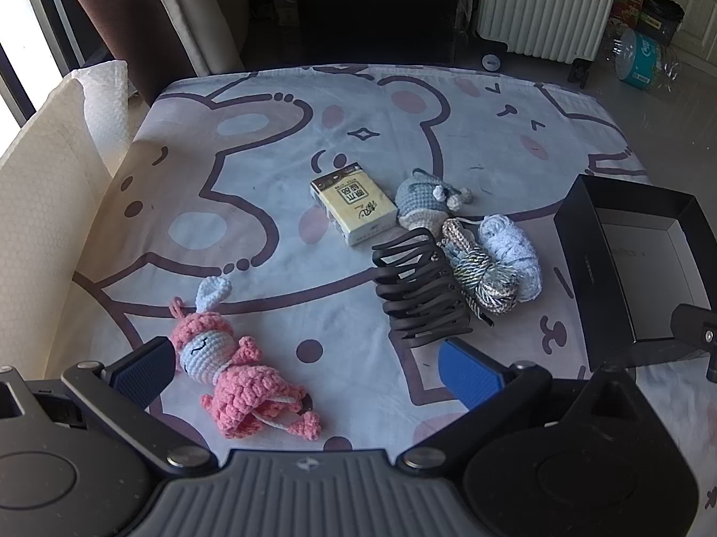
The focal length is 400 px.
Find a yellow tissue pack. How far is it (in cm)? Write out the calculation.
Location: (355, 203)
Opposite edges: (330, 219), (378, 185)
Span in pixels = √((378 − 330)² + (219 − 185)²) = 59 px
Physical span ≈ 5.7 cm
Distance = focal length × physical span ÷ span in pixels = 400 × 5.7 ÷ 59 = 38.6 cm
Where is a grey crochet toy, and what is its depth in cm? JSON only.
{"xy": [426, 200], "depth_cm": 34.1}
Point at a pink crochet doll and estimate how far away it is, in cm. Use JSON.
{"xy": [238, 371], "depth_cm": 27.3}
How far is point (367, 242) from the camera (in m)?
0.370
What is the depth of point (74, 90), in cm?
35.4
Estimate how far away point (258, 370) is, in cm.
27.0
